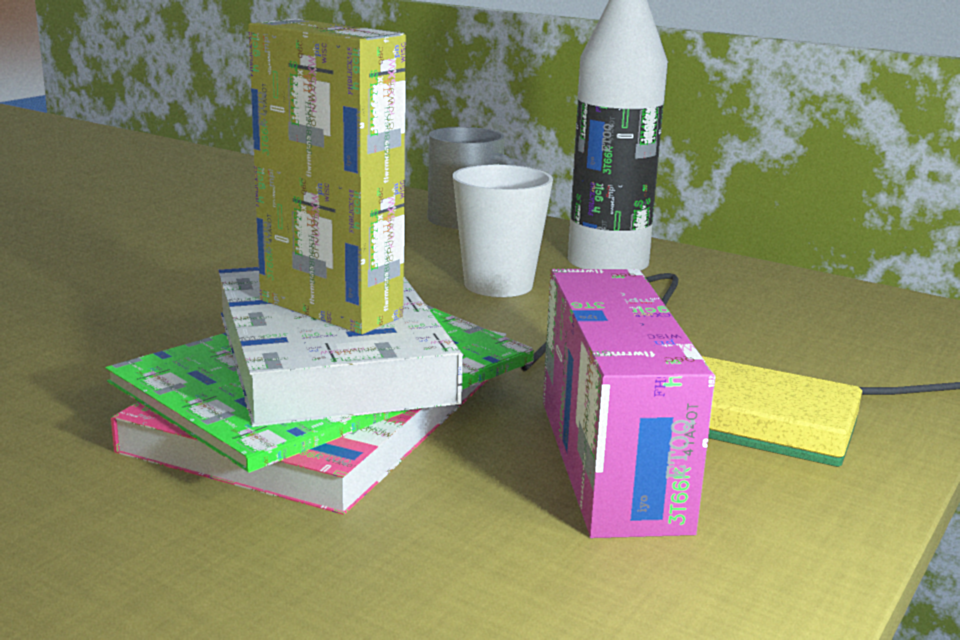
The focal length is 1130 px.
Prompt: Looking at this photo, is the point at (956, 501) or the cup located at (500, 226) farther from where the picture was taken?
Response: The cup located at (500, 226).

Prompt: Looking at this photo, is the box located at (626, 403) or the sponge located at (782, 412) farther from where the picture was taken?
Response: The sponge.

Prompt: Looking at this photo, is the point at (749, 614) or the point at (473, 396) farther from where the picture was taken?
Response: The point at (473, 396).

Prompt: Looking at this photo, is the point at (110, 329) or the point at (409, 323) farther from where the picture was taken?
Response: The point at (110, 329).

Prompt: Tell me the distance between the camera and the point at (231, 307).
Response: 72.9 cm.

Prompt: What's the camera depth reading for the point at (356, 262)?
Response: 67.8 cm.

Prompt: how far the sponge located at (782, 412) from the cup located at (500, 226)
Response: 31.0 cm.

